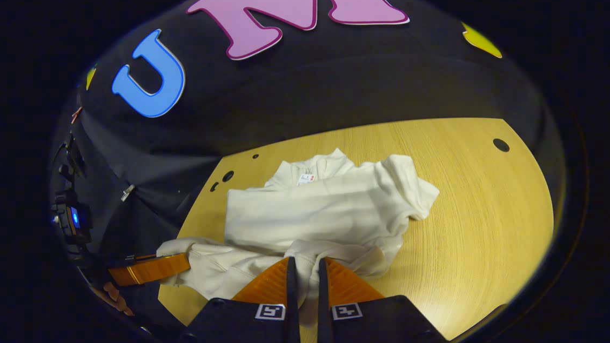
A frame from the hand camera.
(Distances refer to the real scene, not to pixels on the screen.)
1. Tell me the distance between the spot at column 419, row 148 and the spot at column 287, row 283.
0.410 metres.
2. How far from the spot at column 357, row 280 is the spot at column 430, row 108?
0.476 metres.
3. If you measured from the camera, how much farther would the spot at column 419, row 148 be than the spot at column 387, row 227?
0.111 metres.
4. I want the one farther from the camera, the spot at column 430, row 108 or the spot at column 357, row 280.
The spot at column 430, row 108.
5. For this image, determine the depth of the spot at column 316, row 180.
0.390 metres.
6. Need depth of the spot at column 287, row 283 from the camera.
0.090 metres.
